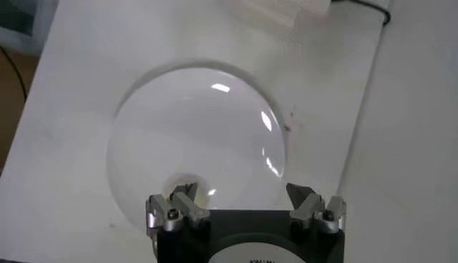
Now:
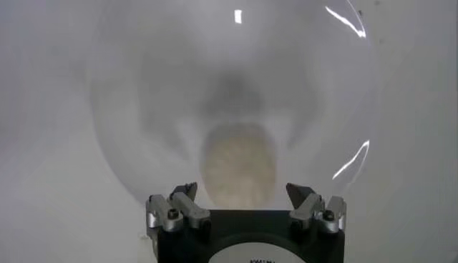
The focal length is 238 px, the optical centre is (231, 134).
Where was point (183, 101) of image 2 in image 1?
[163, 151]
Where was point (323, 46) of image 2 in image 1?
[261, 142]
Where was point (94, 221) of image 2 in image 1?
[83, 209]
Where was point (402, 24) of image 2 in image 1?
[316, 142]
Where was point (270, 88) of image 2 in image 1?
[219, 159]
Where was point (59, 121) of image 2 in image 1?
[83, 141]
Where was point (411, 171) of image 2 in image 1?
hidden
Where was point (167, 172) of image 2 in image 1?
[138, 192]
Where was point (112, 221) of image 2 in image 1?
[94, 212]
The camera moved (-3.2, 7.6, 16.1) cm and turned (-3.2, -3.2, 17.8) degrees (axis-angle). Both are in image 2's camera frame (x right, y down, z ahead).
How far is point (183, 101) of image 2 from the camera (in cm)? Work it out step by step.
Same point in image 1: (163, 151)
Lens distortion: small
Corrected for the turn = (163, 151) rotated by (3.2, 3.2, -17.8) degrees = (183, 155)
Parallax in y = 155 - 101 = 54 px
Pixels from centre = 155 - 134 = 21 px
Depth = (focal length * move down - pixels from centre * move ahead) / parallax = (238 * 7.6 - 21 * 16.1) / 54 = (1808.8 - 338.1) / 54 = 1470.7 / 54 = 27.2 cm
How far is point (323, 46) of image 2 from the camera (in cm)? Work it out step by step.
Same point in image 1: (261, 142)
Lens distortion: small
Corrected for the turn = (261, 142) rotated by (3.2, 3.2, -17.8) degrees = (273, 117)
Parallax in y = 117 - 46 = 71 px
Pixels from centre = 117 - 134 = -17 px
Depth = (focal length * move down - pixels from centre * move ahead) / parallax = (238 * 7.6 - (-17) * 16.1) / 71 = (1808.8 - (-273.7)) / 71 = 2082.5 / 71 = 29.3 cm
